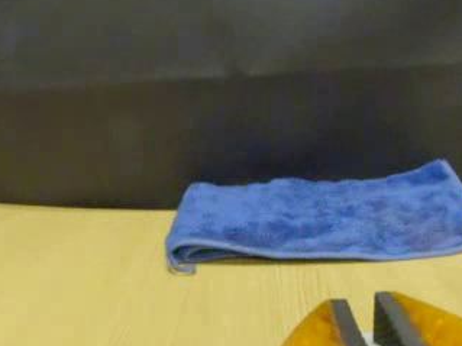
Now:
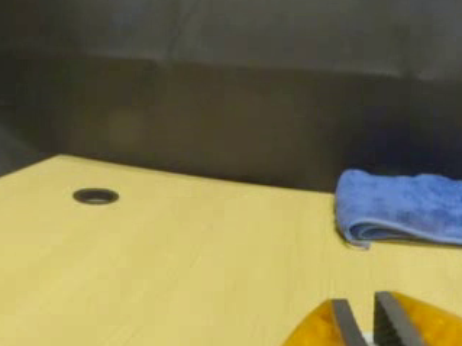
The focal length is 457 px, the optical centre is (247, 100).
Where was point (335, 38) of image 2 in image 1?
[149, 44]
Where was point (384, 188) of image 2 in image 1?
[224, 201]
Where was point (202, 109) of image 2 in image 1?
[31, 136]
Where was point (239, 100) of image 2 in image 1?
[64, 123]
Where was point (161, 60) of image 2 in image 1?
out of view
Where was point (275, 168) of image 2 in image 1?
[117, 189]
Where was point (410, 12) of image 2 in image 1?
[228, 4]
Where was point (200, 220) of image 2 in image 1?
[27, 255]
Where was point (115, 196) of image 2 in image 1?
out of view
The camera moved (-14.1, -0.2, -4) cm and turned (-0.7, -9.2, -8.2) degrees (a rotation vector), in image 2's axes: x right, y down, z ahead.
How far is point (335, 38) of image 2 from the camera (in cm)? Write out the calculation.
Same point in image 1: (149, 44)
Lens distortion: too large to triangulate
Estimated depth ≈ 62.4 cm
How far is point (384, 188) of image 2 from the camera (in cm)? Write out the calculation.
Same point in image 1: (224, 201)
Lens distortion: too large to triangulate
Estimated depth ≈ 57.8 cm
